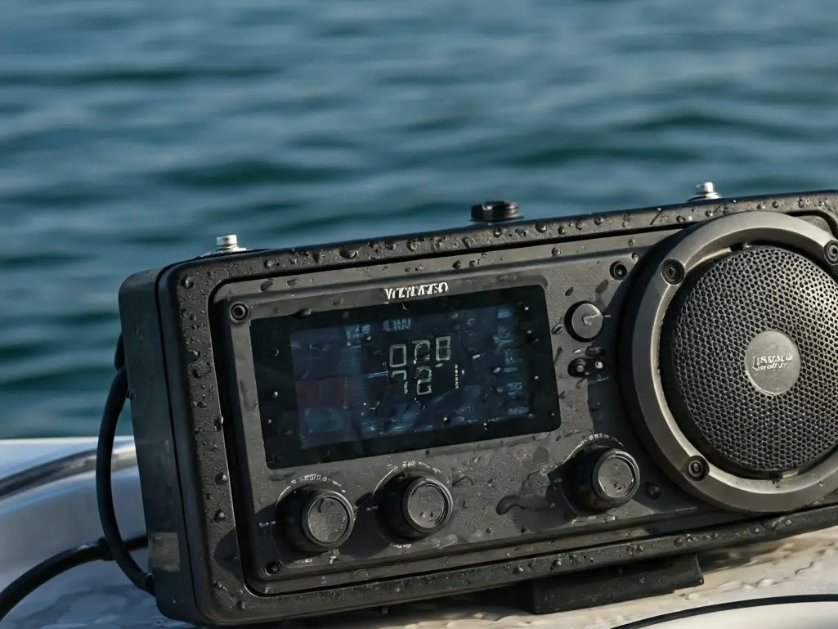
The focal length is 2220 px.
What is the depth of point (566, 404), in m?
0.778
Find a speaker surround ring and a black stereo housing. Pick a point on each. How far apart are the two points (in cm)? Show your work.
Speaker surround ring: pixel (655, 396), depth ≈ 77.6 cm
Black stereo housing: pixel (454, 469), depth ≈ 76.6 cm
Offset across the image ≈ 7.4 cm
Depth offset = 77.6 − 76.6 = 1.0 cm
Distance = √(offset across the image² + depth offset²) = √(7.4² + 1.0²) = 7.5 cm
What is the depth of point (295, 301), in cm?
75.1
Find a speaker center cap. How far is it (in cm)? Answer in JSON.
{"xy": [773, 363], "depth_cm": 78.6}
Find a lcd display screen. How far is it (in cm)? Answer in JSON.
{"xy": [404, 376], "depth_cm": 76.2}
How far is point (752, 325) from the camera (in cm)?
78.4
